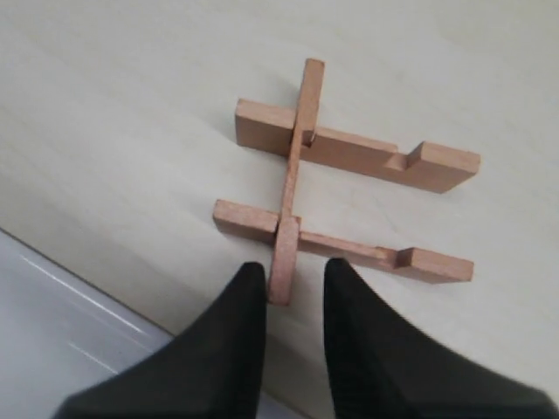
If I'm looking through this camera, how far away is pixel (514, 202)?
Its depth is about 6.3 in.
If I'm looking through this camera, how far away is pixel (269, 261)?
Its depth is about 5.7 in.
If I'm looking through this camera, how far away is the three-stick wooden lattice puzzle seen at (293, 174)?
Its depth is about 5.0 in.
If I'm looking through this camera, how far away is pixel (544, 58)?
Its depth is about 6.9 in.
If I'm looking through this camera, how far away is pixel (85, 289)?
Its depth is about 5.2 in.
